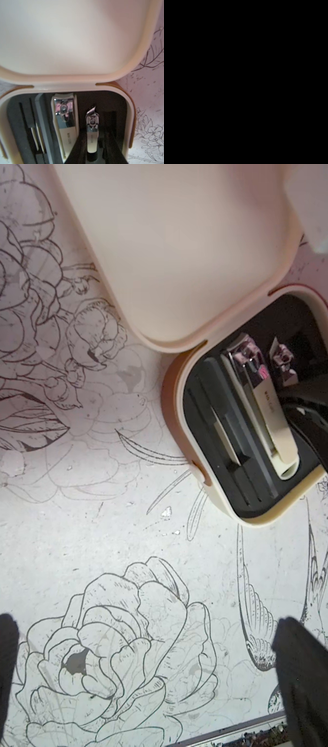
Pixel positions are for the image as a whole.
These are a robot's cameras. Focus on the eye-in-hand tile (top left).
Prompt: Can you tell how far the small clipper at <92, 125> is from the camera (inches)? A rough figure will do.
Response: It's roughly 3 in from the lens.

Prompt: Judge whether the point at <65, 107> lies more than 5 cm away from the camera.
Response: Yep.

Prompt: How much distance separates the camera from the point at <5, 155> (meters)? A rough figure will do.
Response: Around 0.08 m.

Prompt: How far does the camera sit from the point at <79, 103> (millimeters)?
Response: 76 mm or so.

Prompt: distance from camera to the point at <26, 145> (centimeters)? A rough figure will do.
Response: Roughly 9 cm from the viewpoint.

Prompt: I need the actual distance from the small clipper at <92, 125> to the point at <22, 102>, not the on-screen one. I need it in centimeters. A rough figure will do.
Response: They're about 6 cm apart.

